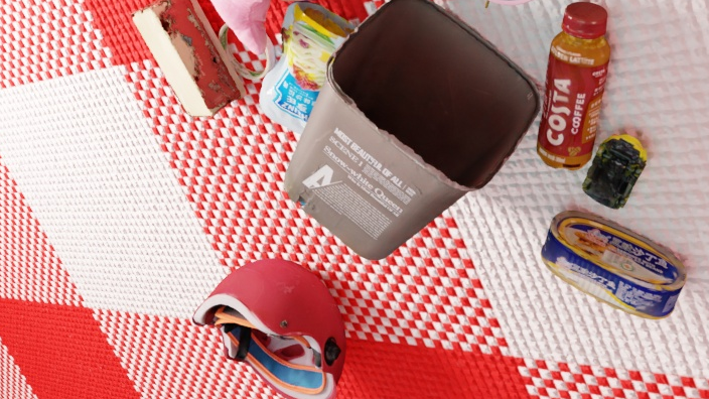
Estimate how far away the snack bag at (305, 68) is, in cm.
112.7
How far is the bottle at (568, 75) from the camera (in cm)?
91.6
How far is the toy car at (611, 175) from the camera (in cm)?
95.3
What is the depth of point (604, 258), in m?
0.963
